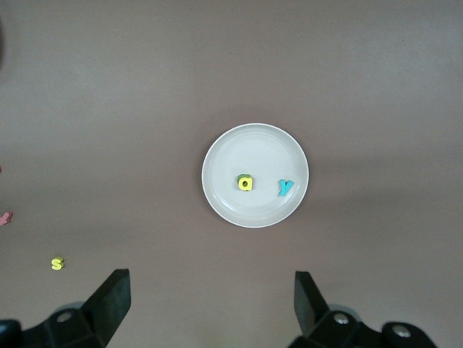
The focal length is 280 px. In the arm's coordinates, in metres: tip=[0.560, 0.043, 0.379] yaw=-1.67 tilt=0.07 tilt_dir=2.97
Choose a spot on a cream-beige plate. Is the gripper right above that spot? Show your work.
Cream-beige plate: pixel (225, 196)
Spot straight below the gripper: (226, 169)
Gap right in the picture ≈ -0.004 m
Gap up in the picture ≈ -0.055 m
Picture right, in the arm's axes = (cos(yaw), sin(yaw)) = (cos(-1.67), sin(-1.67)) = (-0.099, -0.995)
Picture up, in the arm's axes = (-sin(yaw), cos(yaw)) = (0.995, -0.099)
Move = gap right * picture right + gap up * picture up = -0.004 * (-0.099, -0.995) + (-0.055) * (0.995, -0.099) = (-0.054, 0.009) m
Target = tip + move = (0.560, 0.043) + (-0.054, 0.009) = (0.506, 0.052) m
Distance to move = sqrt((-0.054)^2 + 0.009^2) = 0.055 m
Lined up (within 0.02 m)? 0.055 >= 0.02, so no
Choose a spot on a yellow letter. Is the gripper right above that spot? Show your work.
Yellow letter: pixel (246, 183)
Spot straight below the gripper: (226, 169)
Gap right in the picture ≈ 0.037 m
Gap up in the picture ≈ -0.026 m
Picture right, in the arm's axes = (cos(yaw), sin(yaw)) = (cos(-1.67), sin(-1.67)) = (-0.099, -0.995)
Picture up, in the arm's axes = (-sin(yaw), cos(yaw)) = (0.995, -0.099)
Move = gap right * picture right + gap up * picture up = 0.037 * (-0.099, -0.995) + (-0.026) * (0.995, -0.099) = (-0.030, -0.034) m
Target = tip + move = (0.560, 0.043) + (-0.030, -0.034) = (0.530, 0.009) m
Distance to move = sqrt((-0.030)^2 + (-0.034)^2) = 0.045 m
Lined up (within 0.02 m)? 0.045 >= 0.02, so no
